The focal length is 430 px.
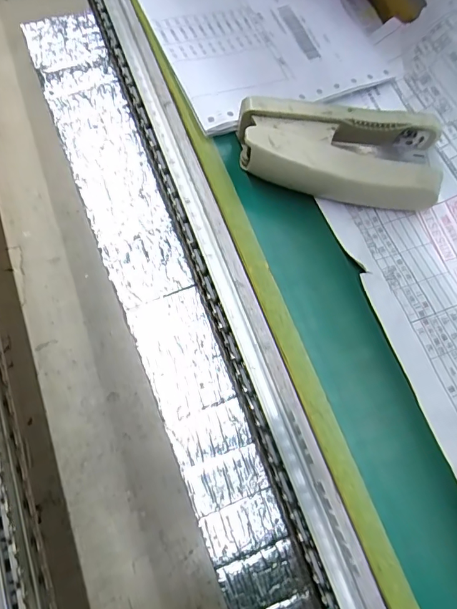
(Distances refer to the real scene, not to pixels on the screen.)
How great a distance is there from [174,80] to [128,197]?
126 millimetres

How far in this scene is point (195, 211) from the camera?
0.261 meters

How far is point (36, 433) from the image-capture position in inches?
12.62

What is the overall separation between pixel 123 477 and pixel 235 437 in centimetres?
8.5

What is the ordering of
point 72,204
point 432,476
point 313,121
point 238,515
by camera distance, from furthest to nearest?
1. point 72,204
2. point 238,515
3. point 313,121
4. point 432,476

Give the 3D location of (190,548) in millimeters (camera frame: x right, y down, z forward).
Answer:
(-26, 167, 298)

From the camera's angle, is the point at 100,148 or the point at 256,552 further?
the point at 100,148

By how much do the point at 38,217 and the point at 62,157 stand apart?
0.201 ft

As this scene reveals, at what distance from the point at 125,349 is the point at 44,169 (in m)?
0.188

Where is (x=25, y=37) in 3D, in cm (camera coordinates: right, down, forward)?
(-20.1, -26.4, 43.0)

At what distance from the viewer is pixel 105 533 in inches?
11.71

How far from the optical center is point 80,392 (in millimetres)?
333

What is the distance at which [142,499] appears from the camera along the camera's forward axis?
0.308 m

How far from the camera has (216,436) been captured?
12.45 inches

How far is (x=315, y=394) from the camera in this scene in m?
0.218

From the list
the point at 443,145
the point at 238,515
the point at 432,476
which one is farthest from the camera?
the point at 238,515

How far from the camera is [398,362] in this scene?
230 mm

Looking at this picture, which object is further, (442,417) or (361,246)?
(361,246)

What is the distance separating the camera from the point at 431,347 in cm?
23.1

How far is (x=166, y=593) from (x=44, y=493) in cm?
10.8

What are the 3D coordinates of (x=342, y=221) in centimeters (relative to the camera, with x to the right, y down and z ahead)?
(6.7, -4.9, 25.6)

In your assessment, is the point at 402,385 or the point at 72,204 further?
the point at 72,204

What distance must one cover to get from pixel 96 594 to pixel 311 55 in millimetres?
391
